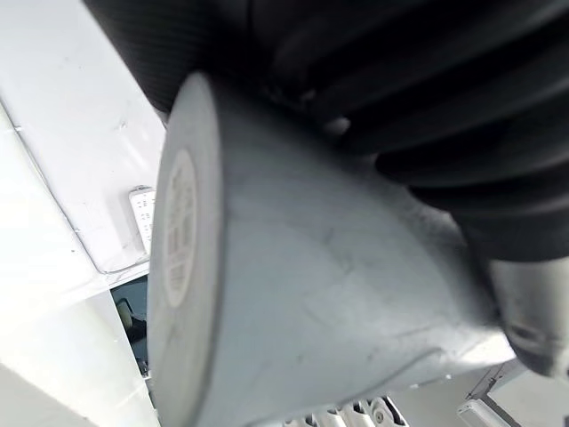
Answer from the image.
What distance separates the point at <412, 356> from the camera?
73mm
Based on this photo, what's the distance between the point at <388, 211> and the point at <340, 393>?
47mm
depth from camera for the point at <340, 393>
67mm
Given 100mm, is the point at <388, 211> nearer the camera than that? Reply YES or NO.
YES
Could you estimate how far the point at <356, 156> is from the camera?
67mm
